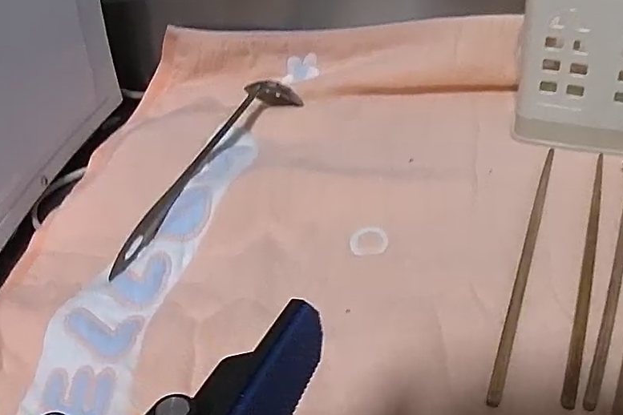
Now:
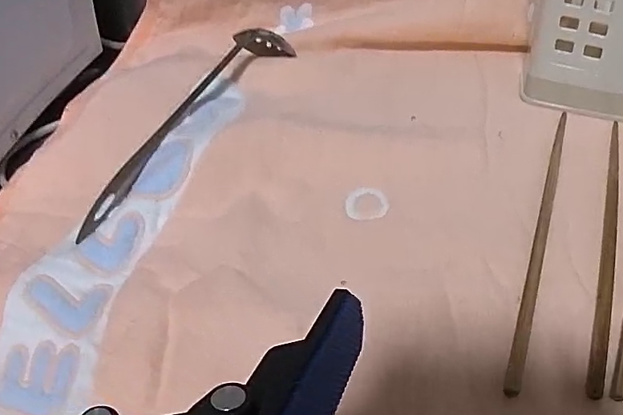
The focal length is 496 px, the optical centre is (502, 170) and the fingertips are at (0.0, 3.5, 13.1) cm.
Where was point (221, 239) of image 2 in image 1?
[239, 275]
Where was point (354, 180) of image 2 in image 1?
[358, 220]
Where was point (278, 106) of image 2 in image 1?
[288, 153]
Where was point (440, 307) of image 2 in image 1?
[432, 331]
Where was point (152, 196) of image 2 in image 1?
[177, 238]
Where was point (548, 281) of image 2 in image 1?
[530, 305]
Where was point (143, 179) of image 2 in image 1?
[168, 223]
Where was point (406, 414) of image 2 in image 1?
out of view
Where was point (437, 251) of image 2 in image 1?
[430, 281]
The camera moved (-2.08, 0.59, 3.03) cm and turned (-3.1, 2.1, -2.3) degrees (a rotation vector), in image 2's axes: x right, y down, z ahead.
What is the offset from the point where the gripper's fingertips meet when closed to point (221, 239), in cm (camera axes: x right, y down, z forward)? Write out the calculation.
Same point in image 1: (239, 275)
Lens distortion: too large to triangulate
Depth ≈ 23.4 cm
Right of the camera ≈ -15.1 cm
Down from the camera ≈ 3.7 cm
From the fingertips = (right, down, depth) − fingertips = (-15.1, 3.7, 23.4) − (0.0, 3.5, 13.1) = (-15.1, 0.2, 10.3) cm
Between the fingers? no
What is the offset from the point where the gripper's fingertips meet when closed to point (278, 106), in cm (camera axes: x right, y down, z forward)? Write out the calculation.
Same point in image 1: (288, 153)
Lens distortion: too large to triangulate
Depth ≈ 33.0 cm
Right of the camera ≈ -16.2 cm
Down from the camera ≈ -4.6 cm
From the fingertips = (right, down, depth) − fingertips = (-16.2, -4.6, 33.0) − (0.0, 3.5, 13.1) = (-16.2, -8.1, 19.9) cm
Between the fingers? no
